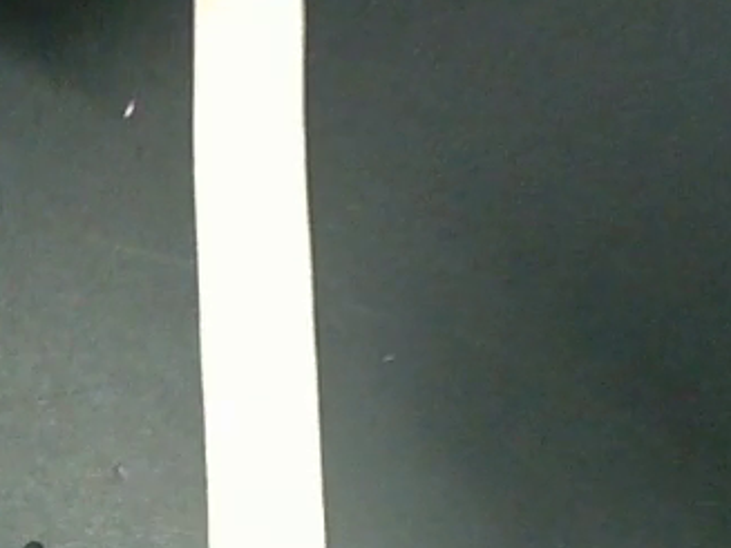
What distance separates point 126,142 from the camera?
7.50 inches

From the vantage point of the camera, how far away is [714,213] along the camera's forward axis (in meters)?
0.18

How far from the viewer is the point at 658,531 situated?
173 mm

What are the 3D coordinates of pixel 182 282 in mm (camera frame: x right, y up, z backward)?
(-38, -2, -187)

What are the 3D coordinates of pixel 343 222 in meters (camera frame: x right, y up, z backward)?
(-0.004, 0.011, -0.184)

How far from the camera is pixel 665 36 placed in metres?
0.18

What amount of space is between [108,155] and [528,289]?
0.09m

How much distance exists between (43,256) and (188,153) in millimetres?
38

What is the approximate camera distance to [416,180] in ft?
0.60

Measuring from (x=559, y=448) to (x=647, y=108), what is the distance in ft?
0.24

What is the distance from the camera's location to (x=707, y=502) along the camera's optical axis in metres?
0.17

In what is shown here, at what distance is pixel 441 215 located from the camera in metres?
0.18

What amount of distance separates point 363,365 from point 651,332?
59 mm

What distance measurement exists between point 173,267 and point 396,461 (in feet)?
0.20

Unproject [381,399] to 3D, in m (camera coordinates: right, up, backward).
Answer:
(0.003, -0.026, -0.180)

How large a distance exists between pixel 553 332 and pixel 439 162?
0.04 m

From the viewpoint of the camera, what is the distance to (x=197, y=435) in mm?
184

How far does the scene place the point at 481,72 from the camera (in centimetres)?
18.4
